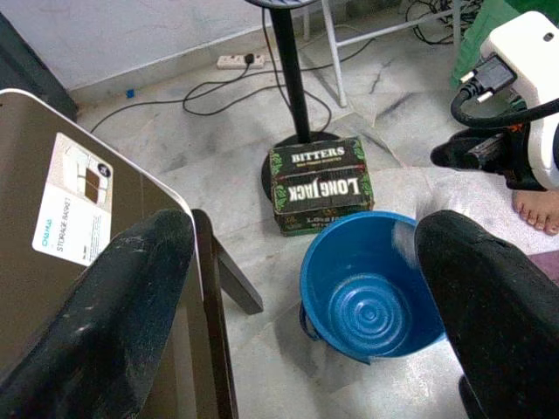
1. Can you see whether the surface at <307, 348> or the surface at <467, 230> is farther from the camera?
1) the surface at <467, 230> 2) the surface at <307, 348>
2)
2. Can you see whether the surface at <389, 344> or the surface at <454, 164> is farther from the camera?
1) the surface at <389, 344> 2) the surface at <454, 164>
1)
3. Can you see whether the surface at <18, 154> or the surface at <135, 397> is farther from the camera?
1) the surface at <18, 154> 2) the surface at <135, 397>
1)
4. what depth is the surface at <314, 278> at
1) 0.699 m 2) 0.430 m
1)
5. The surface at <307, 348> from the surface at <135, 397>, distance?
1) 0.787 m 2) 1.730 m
1)
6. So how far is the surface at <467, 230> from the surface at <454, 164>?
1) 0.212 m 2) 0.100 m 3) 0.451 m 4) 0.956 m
1)
